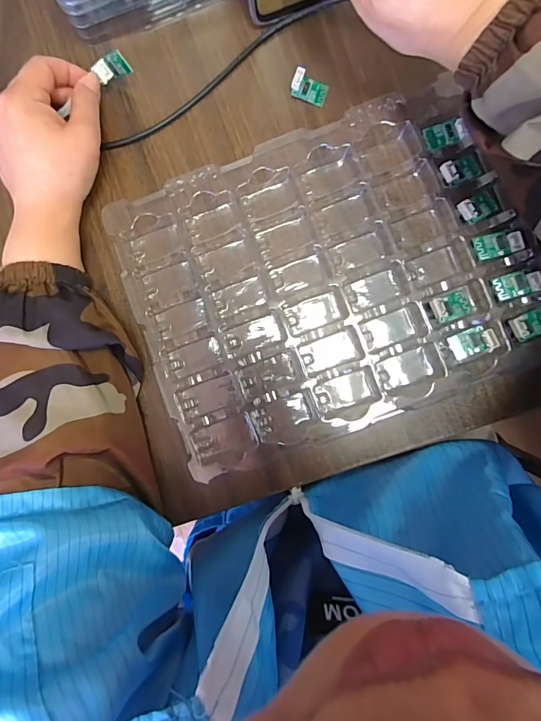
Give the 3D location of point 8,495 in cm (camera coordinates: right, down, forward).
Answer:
(-15.0, 7.6, 23.4)

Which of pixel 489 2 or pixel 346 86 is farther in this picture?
pixel 346 86

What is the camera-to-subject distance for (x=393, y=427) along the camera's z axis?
1.000 feet

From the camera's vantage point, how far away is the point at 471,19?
0.704 feet

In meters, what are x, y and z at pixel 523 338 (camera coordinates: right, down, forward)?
(0.171, -0.018, 0.298)

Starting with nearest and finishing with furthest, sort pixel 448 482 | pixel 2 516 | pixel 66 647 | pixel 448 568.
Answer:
pixel 448 568, pixel 66 647, pixel 2 516, pixel 448 482

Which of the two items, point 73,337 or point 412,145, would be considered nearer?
point 73,337

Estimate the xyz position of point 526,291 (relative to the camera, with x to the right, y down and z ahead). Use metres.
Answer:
(0.176, -0.050, 0.300)

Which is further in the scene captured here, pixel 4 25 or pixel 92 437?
pixel 4 25

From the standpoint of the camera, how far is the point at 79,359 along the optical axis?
0.838ft

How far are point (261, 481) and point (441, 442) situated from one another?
129mm

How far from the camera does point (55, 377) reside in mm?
245

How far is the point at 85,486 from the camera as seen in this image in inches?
10.18

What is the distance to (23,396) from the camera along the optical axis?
0.238 meters

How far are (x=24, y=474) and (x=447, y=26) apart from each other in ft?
1.126

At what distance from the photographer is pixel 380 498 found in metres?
0.258

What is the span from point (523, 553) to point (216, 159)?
0.977 feet

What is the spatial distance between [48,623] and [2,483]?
77mm

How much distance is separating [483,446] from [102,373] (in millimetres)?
265

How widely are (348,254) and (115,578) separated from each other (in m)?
0.255

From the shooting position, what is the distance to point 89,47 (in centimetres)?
29.6

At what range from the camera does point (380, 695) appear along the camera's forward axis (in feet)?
0.329

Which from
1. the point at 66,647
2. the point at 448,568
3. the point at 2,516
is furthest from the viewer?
the point at 2,516
